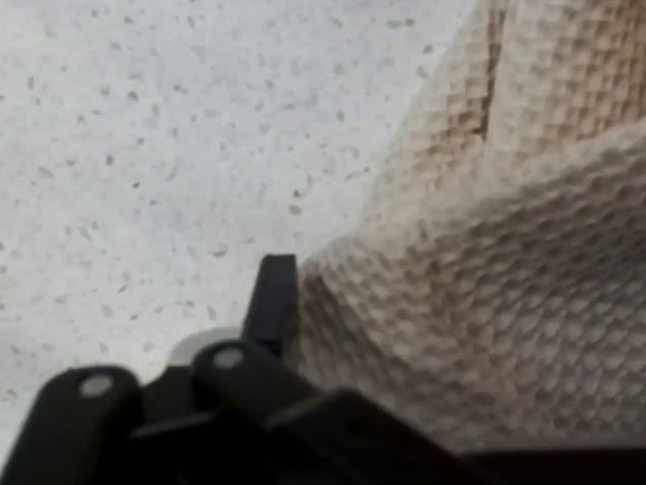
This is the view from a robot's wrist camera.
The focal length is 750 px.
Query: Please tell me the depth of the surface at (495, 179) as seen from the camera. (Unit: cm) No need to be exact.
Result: 15 centimeters.
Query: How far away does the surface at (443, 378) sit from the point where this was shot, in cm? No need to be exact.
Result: 15 centimeters.
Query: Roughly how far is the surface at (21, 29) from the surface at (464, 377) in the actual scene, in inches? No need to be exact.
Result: 5 inches.
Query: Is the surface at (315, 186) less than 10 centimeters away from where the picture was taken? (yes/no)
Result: No.
